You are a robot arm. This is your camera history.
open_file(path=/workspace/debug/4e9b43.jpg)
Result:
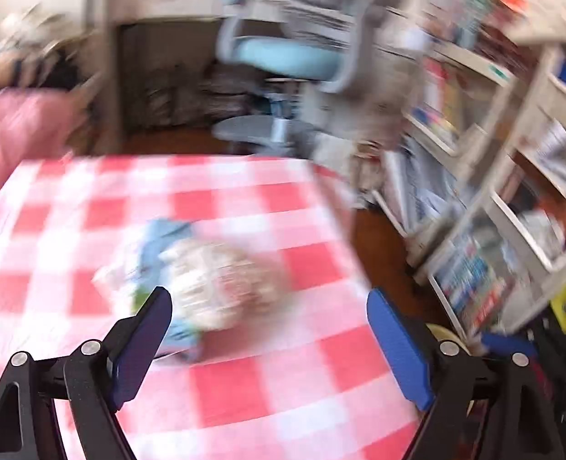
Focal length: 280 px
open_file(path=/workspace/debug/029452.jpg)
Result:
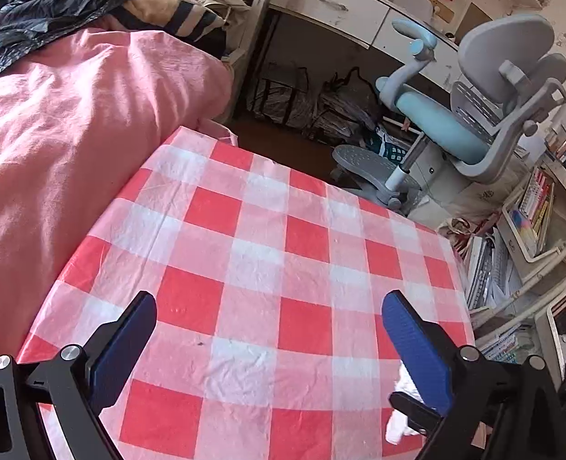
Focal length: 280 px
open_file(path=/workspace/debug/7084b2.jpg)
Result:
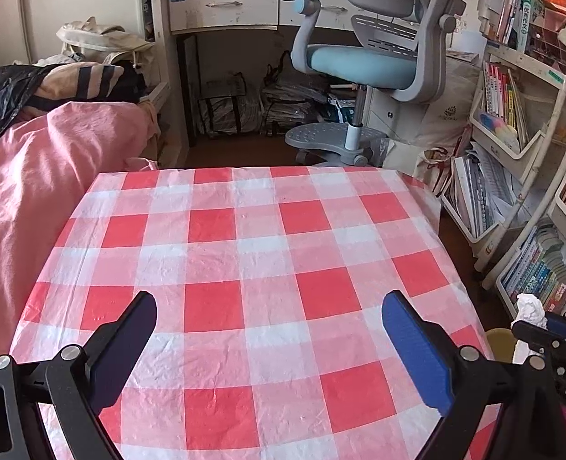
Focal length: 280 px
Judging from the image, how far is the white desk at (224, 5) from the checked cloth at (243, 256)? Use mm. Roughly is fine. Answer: 957
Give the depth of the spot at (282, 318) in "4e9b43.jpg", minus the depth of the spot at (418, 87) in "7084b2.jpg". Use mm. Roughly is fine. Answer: -284
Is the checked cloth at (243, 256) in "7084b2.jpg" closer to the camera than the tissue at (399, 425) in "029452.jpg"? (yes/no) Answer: No
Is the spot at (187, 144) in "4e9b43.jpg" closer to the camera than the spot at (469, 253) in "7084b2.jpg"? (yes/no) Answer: No
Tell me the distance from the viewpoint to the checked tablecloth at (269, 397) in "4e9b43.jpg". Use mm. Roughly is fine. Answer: 192
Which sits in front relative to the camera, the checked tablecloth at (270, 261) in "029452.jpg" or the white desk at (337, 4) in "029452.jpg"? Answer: checked tablecloth
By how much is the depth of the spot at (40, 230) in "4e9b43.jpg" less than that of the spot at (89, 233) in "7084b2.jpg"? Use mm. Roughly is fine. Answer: 58
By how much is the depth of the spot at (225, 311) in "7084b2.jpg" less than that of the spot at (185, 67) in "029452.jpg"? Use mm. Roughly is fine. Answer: 165
